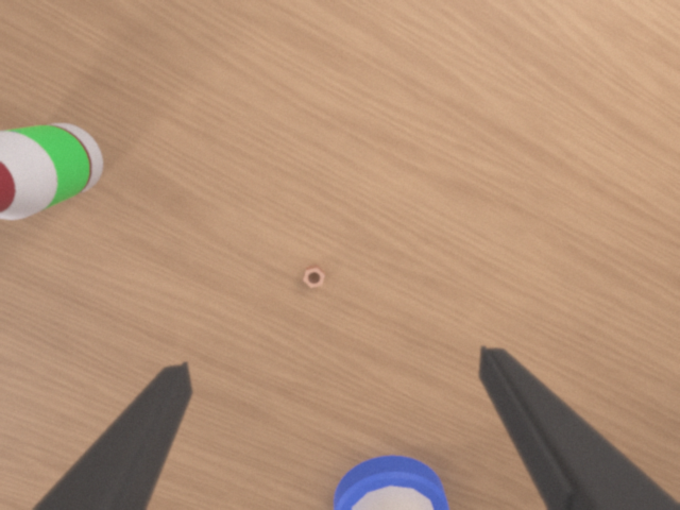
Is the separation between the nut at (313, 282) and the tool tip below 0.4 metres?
yes
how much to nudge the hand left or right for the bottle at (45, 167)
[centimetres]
That's 14 centimetres left.
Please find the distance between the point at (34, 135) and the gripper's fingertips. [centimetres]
23 centimetres away.
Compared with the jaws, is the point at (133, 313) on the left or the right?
It's left for the point at (133, 313).
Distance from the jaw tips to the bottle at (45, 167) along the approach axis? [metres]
Roughly 0.15 metres ahead of the tips.
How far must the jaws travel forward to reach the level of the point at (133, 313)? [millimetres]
213 millimetres in the pointing direction.
